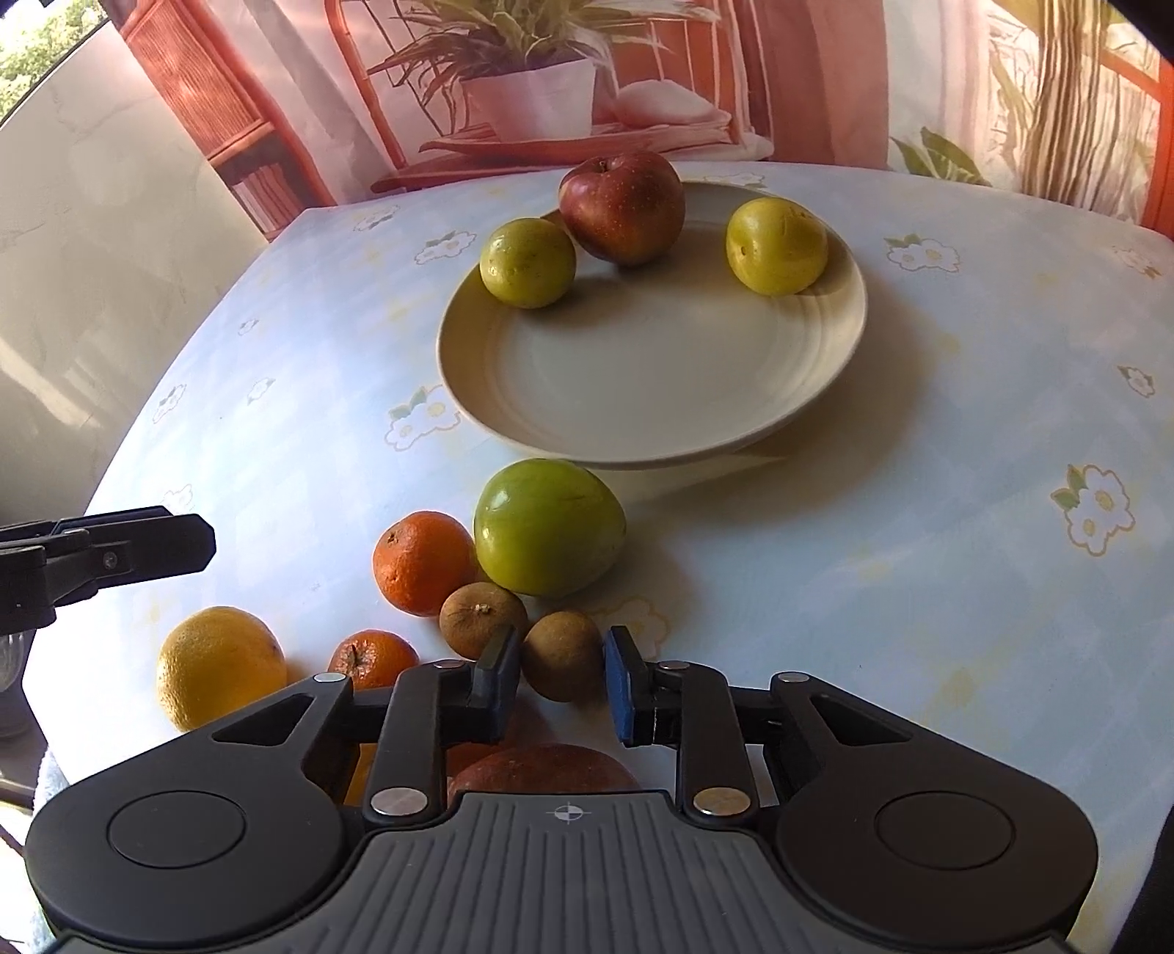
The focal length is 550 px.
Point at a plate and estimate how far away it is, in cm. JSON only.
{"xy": [662, 362], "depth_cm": 22.9}
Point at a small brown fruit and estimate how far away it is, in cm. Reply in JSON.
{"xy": [475, 614], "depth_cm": 15.9}
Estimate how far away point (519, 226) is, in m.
0.243
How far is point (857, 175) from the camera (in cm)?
28.1
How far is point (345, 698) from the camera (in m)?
0.083
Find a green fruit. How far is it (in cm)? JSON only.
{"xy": [548, 525], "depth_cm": 16.4}
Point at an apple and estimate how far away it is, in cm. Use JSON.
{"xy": [621, 207], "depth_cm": 22.5}
